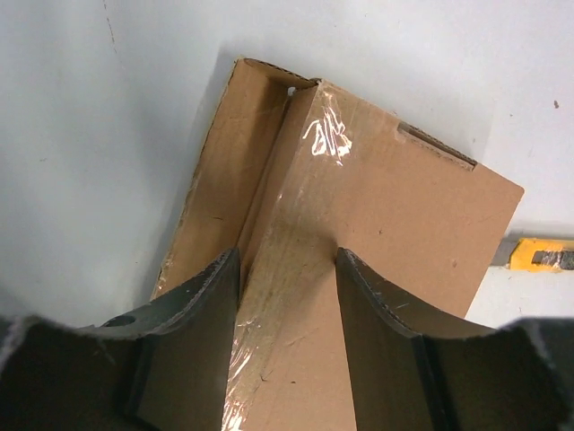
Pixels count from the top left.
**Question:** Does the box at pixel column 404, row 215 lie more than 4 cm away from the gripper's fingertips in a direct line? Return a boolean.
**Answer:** True

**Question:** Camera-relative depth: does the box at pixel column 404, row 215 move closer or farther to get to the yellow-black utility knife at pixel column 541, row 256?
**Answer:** Farther.

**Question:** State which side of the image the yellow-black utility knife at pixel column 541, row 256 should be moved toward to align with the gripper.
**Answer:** Left.

